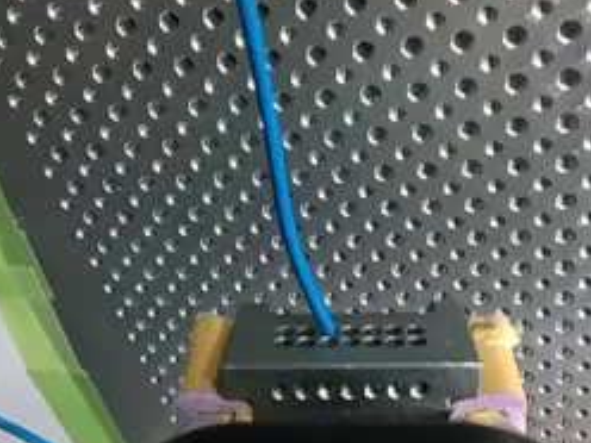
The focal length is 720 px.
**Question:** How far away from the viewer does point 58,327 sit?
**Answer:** Maybe 45.1cm.

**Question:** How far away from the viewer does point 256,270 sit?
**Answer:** Maybe 38.6cm.

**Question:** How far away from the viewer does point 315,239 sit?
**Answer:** Maybe 36.5cm.

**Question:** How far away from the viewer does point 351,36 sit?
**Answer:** Maybe 29.0cm.

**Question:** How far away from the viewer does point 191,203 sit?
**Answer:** Maybe 36.3cm.

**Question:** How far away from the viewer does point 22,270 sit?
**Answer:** Maybe 42.4cm.

